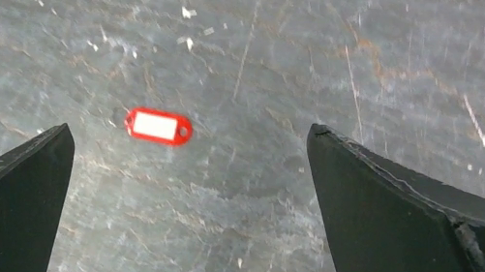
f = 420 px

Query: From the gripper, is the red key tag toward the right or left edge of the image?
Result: left
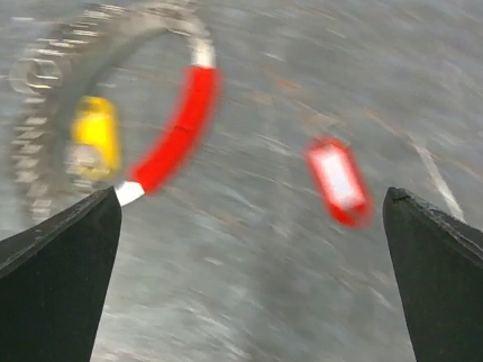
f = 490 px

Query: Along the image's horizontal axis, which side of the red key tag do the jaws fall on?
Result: left
